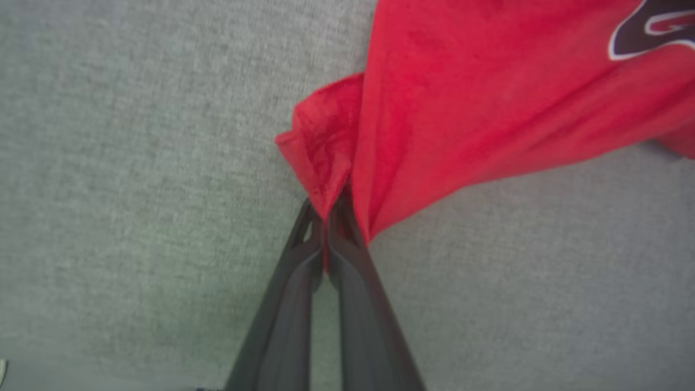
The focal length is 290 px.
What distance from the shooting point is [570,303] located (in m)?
0.13

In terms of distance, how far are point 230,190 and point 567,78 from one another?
14.4 cm

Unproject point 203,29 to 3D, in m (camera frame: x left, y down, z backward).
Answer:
(0.053, -0.061, -0.100)

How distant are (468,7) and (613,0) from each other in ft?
0.23

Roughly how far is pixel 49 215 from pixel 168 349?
2.46 inches

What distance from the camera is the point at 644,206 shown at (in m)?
0.13

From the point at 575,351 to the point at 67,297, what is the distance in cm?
20.3

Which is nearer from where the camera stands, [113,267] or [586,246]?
[113,267]

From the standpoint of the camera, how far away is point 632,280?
0.13m

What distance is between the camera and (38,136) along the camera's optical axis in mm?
90

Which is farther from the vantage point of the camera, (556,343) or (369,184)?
(556,343)

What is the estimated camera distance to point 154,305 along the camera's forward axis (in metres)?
0.10

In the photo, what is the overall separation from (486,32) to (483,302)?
109mm

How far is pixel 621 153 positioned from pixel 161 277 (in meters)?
0.20

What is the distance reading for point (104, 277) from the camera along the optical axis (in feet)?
0.32

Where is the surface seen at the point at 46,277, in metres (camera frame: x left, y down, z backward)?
(0.105, 0.029, -0.094)

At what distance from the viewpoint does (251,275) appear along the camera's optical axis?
0.10 m

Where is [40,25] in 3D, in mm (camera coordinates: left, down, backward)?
(110, -61, -91)

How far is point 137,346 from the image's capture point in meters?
0.10

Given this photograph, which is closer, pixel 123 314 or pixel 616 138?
pixel 123 314

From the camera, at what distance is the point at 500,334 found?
0.402 feet
